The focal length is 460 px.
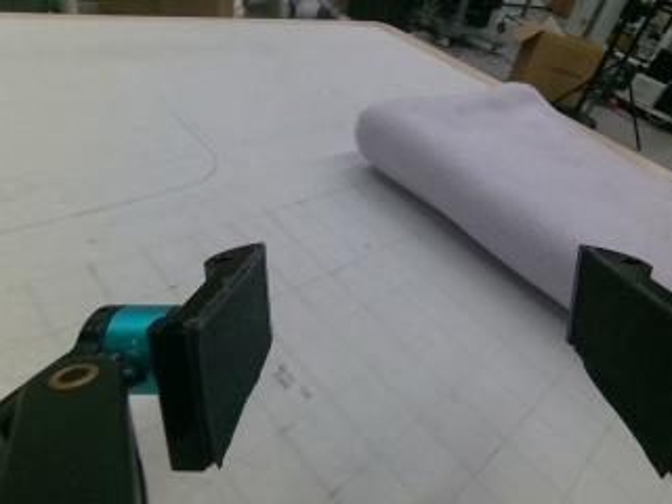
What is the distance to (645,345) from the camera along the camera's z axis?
2.79 inches

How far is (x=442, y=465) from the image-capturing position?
0.142 meters

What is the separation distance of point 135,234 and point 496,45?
3728 mm

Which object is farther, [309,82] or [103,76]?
[309,82]

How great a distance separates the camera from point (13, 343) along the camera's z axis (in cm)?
14.9

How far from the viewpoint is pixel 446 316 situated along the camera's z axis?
193 mm

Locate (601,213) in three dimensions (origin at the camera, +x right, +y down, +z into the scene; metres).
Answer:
(0.133, -0.020, 0.217)

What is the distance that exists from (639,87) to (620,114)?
0.706ft

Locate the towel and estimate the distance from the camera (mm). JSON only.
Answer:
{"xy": [549, 190], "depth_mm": 223}

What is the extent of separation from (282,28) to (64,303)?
38.1cm

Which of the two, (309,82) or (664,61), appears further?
(664,61)

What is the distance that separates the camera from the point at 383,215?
24.1 cm

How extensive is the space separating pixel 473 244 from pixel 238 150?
14.1 cm

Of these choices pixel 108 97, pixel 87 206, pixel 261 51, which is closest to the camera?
pixel 87 206

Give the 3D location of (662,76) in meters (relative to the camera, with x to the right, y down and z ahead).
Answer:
(2.048, -1.103, 2.667)

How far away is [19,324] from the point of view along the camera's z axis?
155 mm

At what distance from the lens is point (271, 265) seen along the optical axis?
0.197 m

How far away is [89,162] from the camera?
8.95 inches
